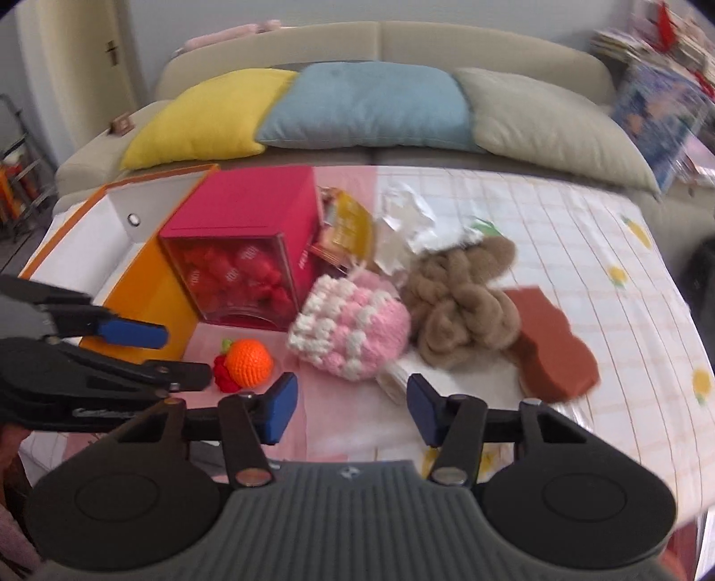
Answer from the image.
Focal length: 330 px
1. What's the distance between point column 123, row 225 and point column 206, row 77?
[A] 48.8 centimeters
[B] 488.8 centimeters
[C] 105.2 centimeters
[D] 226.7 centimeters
C
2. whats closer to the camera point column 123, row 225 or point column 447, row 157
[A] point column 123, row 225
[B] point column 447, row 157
A
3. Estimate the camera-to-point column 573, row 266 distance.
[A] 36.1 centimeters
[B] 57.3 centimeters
A
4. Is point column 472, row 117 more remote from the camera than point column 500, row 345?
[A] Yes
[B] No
A
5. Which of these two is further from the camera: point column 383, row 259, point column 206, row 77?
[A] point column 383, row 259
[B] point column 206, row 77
B
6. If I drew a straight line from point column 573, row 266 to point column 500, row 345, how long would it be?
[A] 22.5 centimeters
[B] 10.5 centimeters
A
